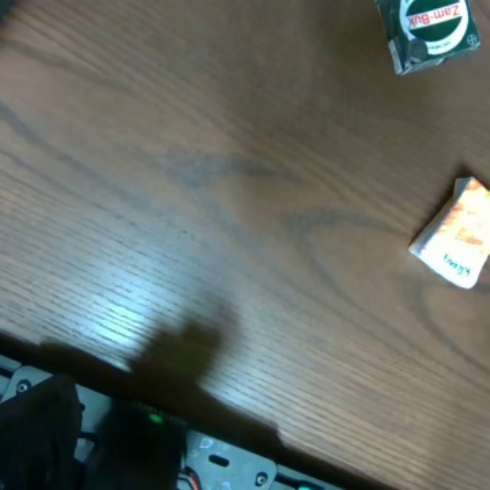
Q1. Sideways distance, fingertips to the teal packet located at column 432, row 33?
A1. 106 millimetres to the right

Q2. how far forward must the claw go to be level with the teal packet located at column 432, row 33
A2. 288 millimetres

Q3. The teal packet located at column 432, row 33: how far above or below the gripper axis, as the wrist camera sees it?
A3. 70 millimetres up

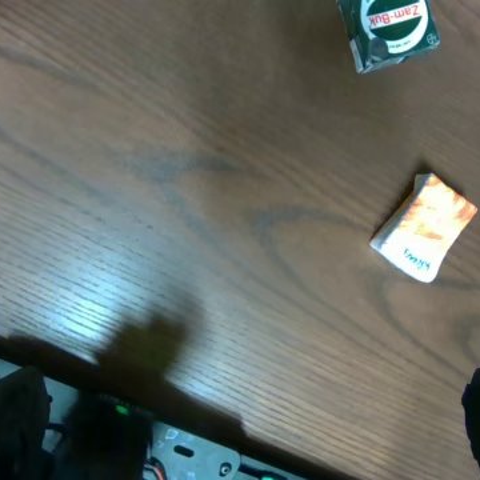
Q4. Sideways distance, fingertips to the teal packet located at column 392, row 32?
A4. 106 millimetres to the right

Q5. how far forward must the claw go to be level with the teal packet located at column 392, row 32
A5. 288 millimetres

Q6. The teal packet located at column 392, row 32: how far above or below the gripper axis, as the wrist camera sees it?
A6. 70 millimetres up

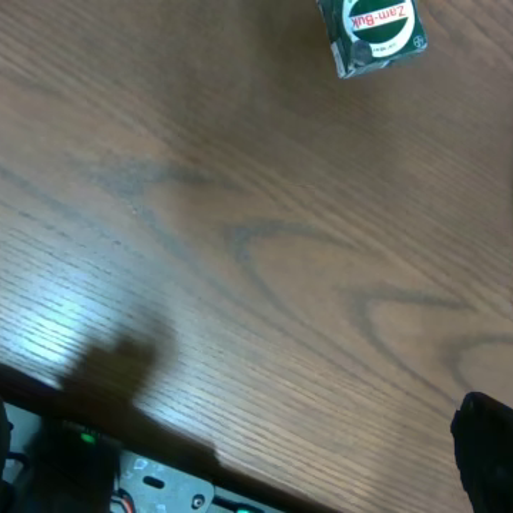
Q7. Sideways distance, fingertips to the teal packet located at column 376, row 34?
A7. 106 millimetres to the right

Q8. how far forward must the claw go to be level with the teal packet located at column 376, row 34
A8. 288 millimetres

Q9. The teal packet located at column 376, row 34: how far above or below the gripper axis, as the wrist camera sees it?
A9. 70 millimetres up

